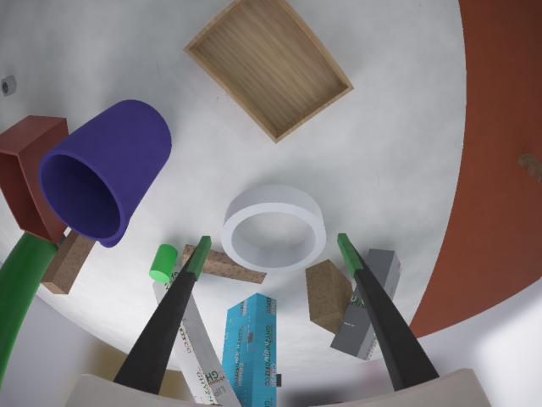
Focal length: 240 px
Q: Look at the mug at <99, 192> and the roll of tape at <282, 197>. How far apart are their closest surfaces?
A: 6.7 cm
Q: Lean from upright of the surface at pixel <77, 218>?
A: 0 degrees
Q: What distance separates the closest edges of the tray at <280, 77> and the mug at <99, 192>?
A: 5.3 cm
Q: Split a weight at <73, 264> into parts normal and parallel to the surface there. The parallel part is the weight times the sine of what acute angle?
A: 90 degrees
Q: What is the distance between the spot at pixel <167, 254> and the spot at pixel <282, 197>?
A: 14.9 cm
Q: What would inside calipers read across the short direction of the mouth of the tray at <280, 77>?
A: 5.9 cm
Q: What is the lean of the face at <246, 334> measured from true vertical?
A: 0 degrees
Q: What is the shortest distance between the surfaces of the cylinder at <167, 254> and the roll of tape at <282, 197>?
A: 7.2 cm
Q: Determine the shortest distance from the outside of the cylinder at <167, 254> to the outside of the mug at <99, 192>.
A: 6.1 cm
